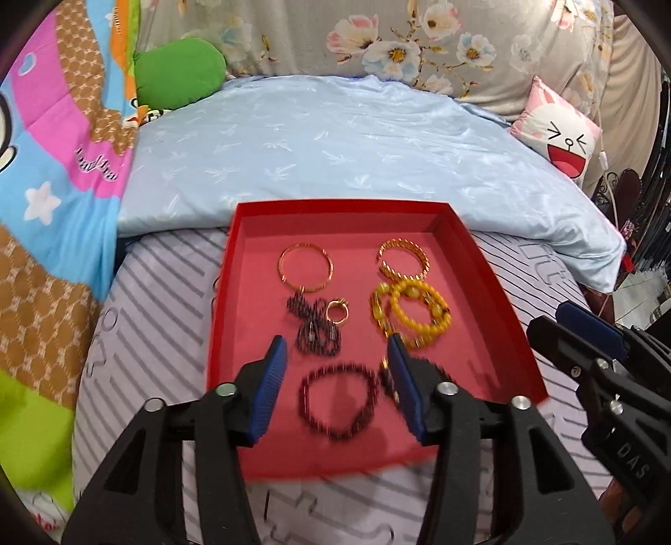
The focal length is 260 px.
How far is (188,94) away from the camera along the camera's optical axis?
53.9cm

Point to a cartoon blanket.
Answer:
(54, 167)

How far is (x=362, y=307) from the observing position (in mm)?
232

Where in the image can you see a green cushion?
[178, 71]

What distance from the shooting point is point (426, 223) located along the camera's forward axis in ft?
0.96

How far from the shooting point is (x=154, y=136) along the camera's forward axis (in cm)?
38.7

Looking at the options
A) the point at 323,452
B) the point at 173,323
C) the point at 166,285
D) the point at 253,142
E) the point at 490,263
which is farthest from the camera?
the point at 253,142

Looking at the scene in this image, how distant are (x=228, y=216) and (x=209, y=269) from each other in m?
0.06

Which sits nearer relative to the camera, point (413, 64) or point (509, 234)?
point (509, 234)

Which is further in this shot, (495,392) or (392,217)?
(392,217)

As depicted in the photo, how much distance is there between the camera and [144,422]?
0.05 m

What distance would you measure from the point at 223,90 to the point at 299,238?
73.2cm

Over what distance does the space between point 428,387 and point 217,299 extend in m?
0.15

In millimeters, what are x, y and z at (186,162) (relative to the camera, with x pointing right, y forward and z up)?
(-219, 308, 161)

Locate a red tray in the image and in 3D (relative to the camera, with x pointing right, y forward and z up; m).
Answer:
(495, 293), at (0.147, 0.204, -0.019)

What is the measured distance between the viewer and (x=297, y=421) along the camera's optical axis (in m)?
0.16

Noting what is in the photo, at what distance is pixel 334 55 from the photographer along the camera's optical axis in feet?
2.22

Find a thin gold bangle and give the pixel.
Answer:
[282,262]

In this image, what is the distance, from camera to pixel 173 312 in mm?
207

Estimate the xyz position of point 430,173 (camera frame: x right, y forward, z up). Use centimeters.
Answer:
(14.0, 34.6, 14.7)

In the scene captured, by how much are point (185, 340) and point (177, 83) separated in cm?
76.0

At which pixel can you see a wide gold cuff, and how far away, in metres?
(424, 264), 0.268 metres

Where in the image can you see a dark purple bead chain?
[313,330]
